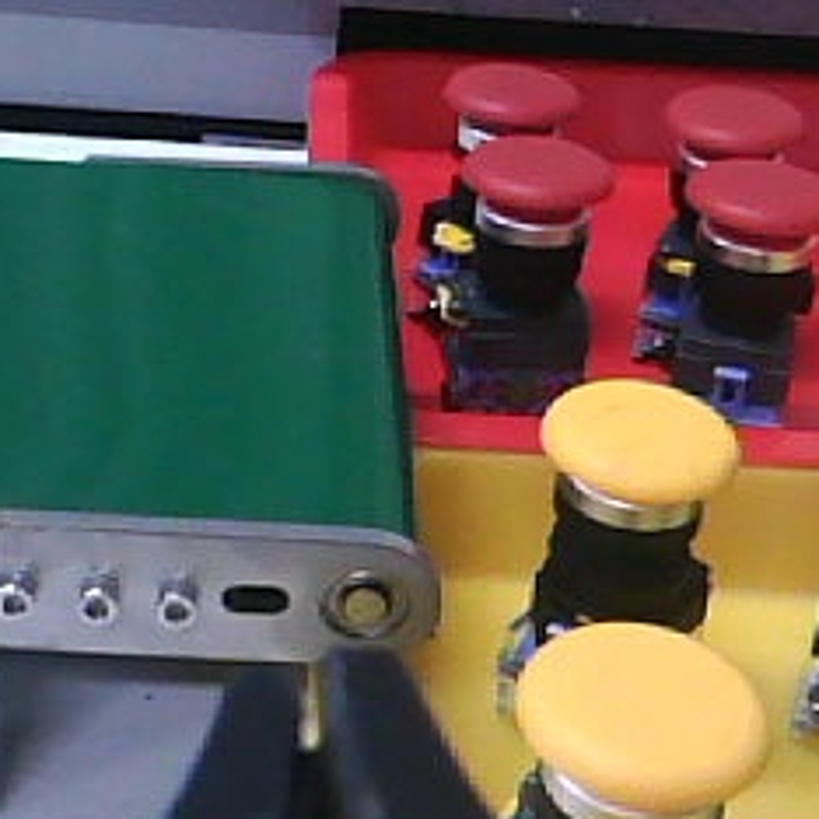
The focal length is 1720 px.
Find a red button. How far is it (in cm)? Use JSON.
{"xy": [540, 180], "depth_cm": 42.1}
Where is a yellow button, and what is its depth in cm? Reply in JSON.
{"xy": [635, 712], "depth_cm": 25.8}
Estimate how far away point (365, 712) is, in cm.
10.3
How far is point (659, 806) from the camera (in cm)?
24.8
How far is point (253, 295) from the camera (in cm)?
37.8
